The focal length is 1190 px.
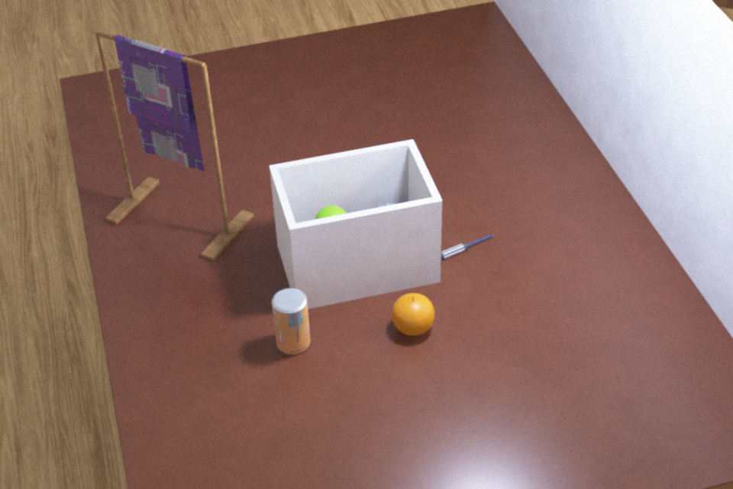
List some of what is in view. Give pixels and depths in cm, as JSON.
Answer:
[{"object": "can", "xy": [291, 321], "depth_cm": 222.9}]

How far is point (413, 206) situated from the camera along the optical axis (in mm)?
2276

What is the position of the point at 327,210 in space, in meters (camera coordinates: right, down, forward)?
(-0.079, -0.068, 2.387)

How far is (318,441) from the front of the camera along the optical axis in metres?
2.140

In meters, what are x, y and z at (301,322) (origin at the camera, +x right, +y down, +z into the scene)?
(-0.122, 0.148, 2.245)

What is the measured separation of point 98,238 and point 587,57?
1164mm

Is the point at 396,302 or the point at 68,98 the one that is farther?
the point at 68,98

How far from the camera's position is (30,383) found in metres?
3.348

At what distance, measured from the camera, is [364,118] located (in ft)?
9.366

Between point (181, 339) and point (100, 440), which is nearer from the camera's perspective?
point (181, 339)

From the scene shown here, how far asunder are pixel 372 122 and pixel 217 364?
823mm

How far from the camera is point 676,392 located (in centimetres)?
220.2

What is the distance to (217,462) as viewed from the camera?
6.926 feet

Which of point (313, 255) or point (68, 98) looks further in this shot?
point (68, 98)

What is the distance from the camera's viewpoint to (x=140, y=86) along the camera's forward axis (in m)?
2.373

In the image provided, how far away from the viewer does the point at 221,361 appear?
2290 millimetres

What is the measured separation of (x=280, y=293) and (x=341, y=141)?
0.643 metres

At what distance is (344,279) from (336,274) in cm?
2.4
